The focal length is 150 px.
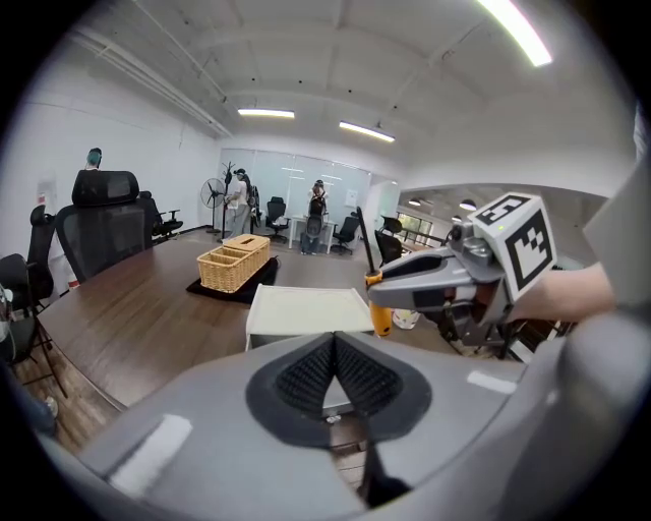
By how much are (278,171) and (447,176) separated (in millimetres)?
4110

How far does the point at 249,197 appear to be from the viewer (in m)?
2.90

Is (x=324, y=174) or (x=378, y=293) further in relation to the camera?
(x=324, y=174)

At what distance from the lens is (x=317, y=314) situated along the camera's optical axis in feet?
0.96

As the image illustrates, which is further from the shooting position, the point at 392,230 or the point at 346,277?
the point at 392,230

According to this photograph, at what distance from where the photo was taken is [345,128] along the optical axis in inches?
130.13

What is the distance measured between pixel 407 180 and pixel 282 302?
16.355ft

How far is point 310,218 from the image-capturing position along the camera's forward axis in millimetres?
3003

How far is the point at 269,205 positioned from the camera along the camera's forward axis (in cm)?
375.6

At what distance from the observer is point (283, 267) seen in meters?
0.65

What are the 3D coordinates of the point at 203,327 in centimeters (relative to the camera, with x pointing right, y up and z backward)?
(-27.0, -14.9, -26.4)

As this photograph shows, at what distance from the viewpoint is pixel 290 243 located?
3497mm

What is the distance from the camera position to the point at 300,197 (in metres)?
3.92

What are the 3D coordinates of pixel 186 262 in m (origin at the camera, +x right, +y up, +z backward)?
(-0.567, -0.011, -0.488)

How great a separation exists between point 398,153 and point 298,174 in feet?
9.44

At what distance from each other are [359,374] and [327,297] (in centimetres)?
28.2

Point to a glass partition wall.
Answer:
(296, 177)

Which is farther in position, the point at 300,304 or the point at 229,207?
the point at 229,207
